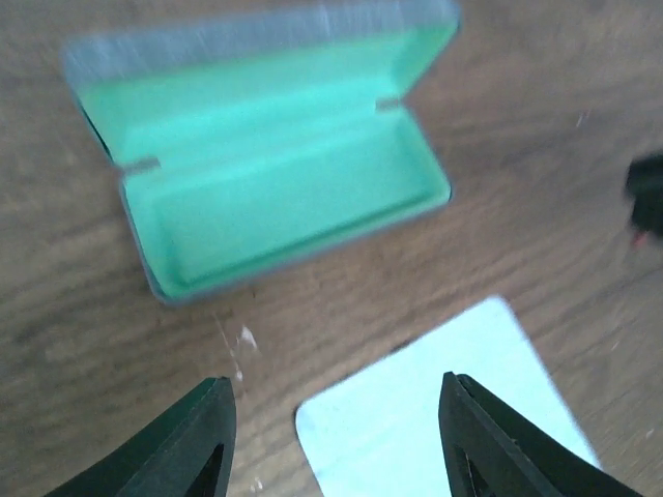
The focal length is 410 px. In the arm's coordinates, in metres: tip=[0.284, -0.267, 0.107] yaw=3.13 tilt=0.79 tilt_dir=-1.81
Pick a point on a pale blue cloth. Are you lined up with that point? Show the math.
Pale blue cloth: at (367, 430)
Where the gripper would land, going straight down: (289, 394)
Gap right in the image ~ 0.037 m
Gap up in the image ~ -0.017 m
Image right, in the arm's axes = (cos(yaw), sin(yaw)) = (cos(3.13), sin(3.13)) = (-1.000, 0.012)
Image up, in the arm's axes = (-sin(yaw), cos(yaw)) = (-0.012, -1.000)
Move = gap right * image right + gap up * image up = 0.037 * (-1.000, 0.012) + (-0.017) * (-0.012, -1.000) = (-0.037, 0.017) m
Target = tip + move = (0.284, -0.267) + (-0.037, 0.017) = (0.247, -0.250) m
Length of the move = sqrt((-0.037)**2 + 0.017**2) = 0.041 m
Lined up (within 0.02 m)? 0.041 >= 0.02, so no
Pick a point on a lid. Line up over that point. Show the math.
Lid: at (162, 92)
Where the gripper would land, going straight down: (289, 394)
Gap right in the image ~ -0.060 m
Gap up in the image ~ 0.111 m
Image right, in the arm's axes = (cos(yaw), sin(yaw)) = (cos(3.13), sin(3.13)) = (-1.000, 0.012)
Image up, in the arm's axes = (-sin(yaw), cos(yaw)) = (-0.012, -1.000)
Move = gap right * image right + gap up * image up = -0.060 * (-1.000, 0.012) + 0.111 * (-0.012, -1.000) = (0.059, -0.112) m
Target = tip + move = (0.284, -0.267) + (0.059, -0.112) = (0.343, -0.379) m
Length of the move = sqrt(0.059**2 + (-0.112)**2) = 0.127 m
Lined up already (within 0.02 m)? 0.127 >= 0.02, so no
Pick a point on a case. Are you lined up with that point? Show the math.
Case: at (265, 144)
Where the gripper would land, going straight down: (289, 394)
Gap right in the image ~ -0.018 m
Gap up in the image ~ 0.126 m
Image right, in the arm's axes = (cos(yaw), sin(yaw)) = (cos(3.13), sin(3.13)) = (-1.000, 0.012)
Image up, in the arm's axes = (-sin(yaw), cos(yaw)) = (-0.012, -1.000)
Move = gap right * image right + gap up * image up = -0.018 * (-1.000, 0.012) + 0.126 * (-0.012, -1.000) = (0.016, -0.126) m
Target = tip + move = (0.284, -0.267) + (0.016, -0.126) = (0.300, -0.393) m
Length of the move = sqrt(0.016**2 + (-0.126)**2) = 0.127 m
Lined up (within 0.02 m)? 0.127 >= 0.02, so no
